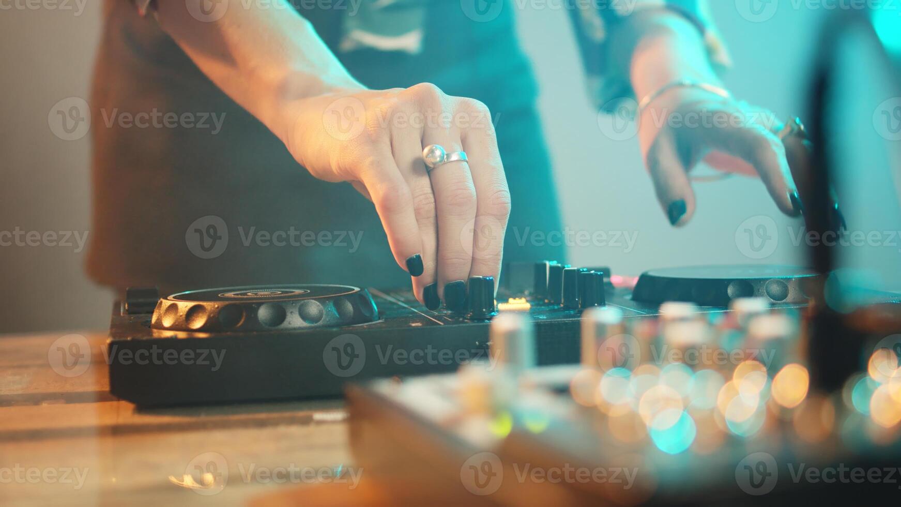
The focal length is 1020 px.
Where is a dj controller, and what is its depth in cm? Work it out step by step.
Location: (383, 327)
Opposite edges: (112, 359), (810, 278)
Size in pixels = sqrt((810 - 112)**2 + (359 - 278)**2) = 703 px
True size ~ 39.7 cm
Distance = focal length * true size / size in pixels = 1020 * 39.7 / 703 = 57.6 cm
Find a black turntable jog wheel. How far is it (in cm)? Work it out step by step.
Location: (264, 308)
Opposite edges: (154, 313), (374, 304)
Size in pixels = sqrt((374 - 154)**2 + (313 - 304)**2) = 220 px
True size ~ 12.6 cm
Distance = focal length * true size / size in pixels = 1020 * 12.6 / 220 = 58.4 cm
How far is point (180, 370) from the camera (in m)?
0.565
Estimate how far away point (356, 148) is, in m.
0.682
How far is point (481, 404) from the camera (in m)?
0.416
